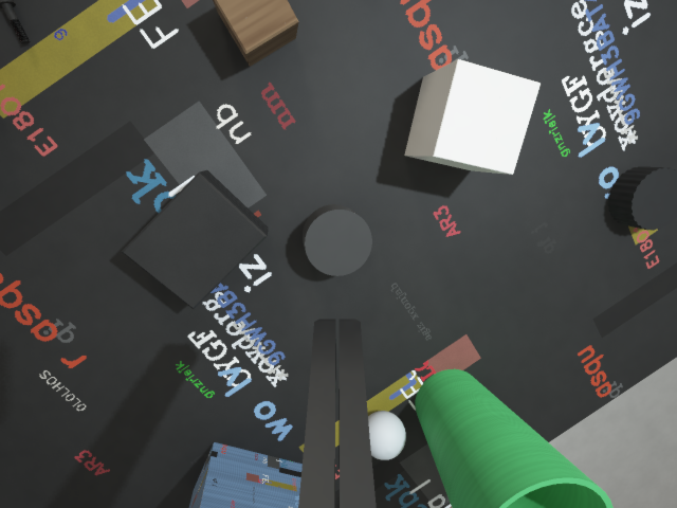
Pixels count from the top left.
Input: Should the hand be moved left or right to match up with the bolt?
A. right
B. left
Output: B.
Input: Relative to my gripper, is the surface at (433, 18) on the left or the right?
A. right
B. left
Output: A.
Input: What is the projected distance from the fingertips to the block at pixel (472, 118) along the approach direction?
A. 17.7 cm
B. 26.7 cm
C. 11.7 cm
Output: C.
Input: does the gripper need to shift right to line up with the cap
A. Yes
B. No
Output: A.
